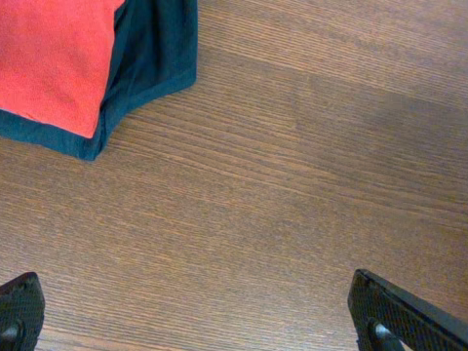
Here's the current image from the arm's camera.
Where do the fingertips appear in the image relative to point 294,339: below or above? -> above
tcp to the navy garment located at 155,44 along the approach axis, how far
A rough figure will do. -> roughly 20 cm
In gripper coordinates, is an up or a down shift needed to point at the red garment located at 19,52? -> up
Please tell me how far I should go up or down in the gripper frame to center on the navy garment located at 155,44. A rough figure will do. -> up by 6 cm
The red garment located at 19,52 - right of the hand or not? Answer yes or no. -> no
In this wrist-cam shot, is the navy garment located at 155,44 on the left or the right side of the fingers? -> left
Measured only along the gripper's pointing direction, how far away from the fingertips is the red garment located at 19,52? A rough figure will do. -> roughly 10 cm
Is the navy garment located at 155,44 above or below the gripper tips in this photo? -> above
